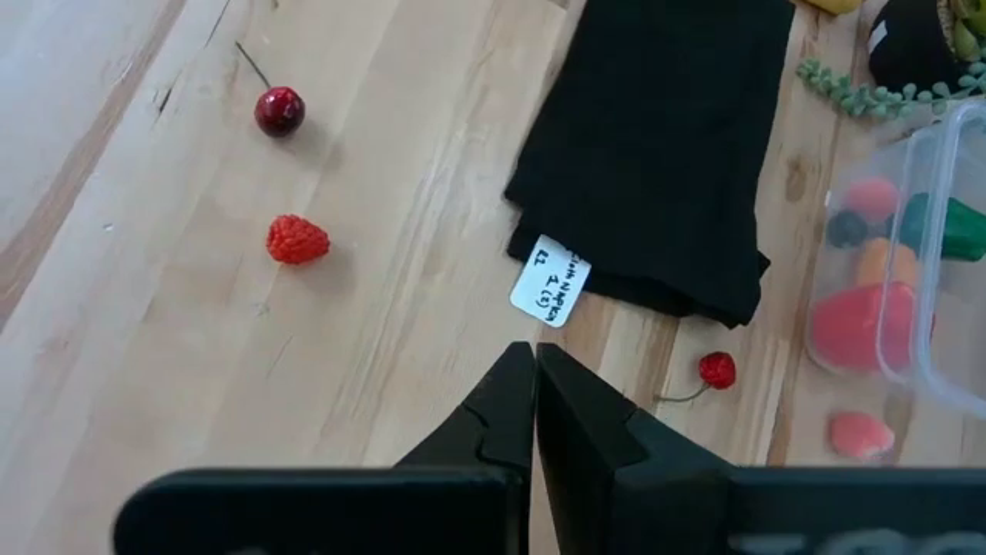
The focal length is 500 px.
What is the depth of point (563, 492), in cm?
8.1
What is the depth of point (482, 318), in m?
0.26
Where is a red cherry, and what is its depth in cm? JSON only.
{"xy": [279, 113], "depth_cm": 22.9}
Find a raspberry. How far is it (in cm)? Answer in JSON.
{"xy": [296, 238], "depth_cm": 22.3}
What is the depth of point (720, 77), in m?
0.32
